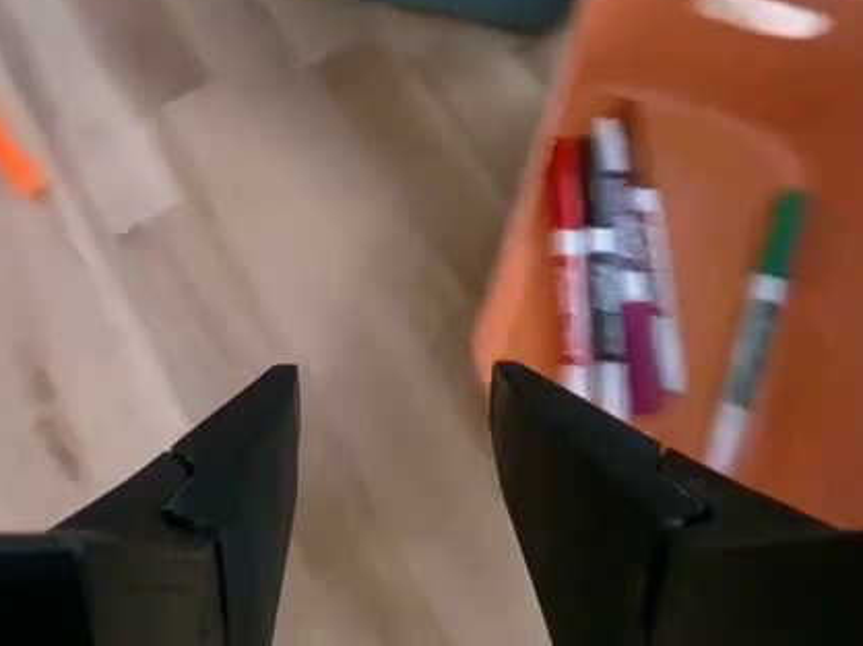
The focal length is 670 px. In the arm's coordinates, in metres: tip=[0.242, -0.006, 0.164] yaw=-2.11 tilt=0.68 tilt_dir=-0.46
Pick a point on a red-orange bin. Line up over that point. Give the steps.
Red-orange bin: pixel (740, 213)
Where the gripper would land: (392, 453)
Offset right in the picture ≈ 0.162 m
Offset up in the picture ≈ 0.106 m
Picture right, in the arm's axes = (cos(yaw), sin(yaw)) = (cos(-2.11), sin(-2.11)) = (-0.513, -0.858)
Picture up, in the arm's axes = (-sin(yaw), cos(yaw)) = (0.858, -0.513)
Move = offset right × picture right + offset up × picture up = 0.162 × (-0.513, -0.858) + 0.106 × (0.858, -0.513) = (0.008, -0.193) m
Goal = tip + move = (0.242, -0.006) + (0.008, -0.193) = (0.250, -0.199) m
Distance to move = √(0.008² + (-0.193)²) = 0.193 m
Lined up to begin with (within 0.02 m)? 0.193 ≥ 0.02, so no
